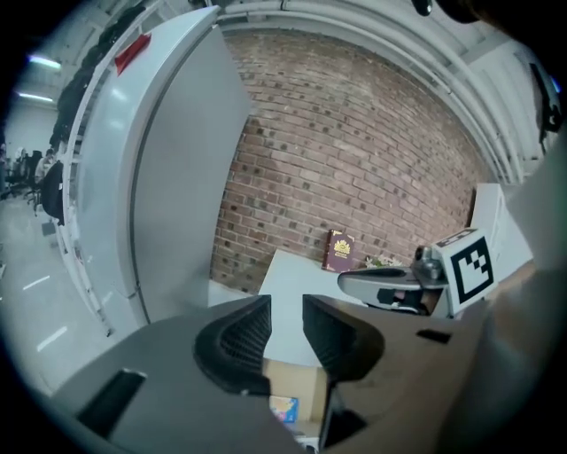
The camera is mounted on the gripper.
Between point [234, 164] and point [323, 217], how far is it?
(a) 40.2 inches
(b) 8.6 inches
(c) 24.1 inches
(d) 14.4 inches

c

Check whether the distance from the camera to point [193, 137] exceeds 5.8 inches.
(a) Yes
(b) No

a

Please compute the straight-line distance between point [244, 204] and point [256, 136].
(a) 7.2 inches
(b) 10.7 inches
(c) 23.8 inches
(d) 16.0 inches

d

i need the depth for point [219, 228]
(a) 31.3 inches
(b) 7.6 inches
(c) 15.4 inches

a

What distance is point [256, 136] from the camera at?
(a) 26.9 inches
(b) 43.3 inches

a

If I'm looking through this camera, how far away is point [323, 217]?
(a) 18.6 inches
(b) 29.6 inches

b

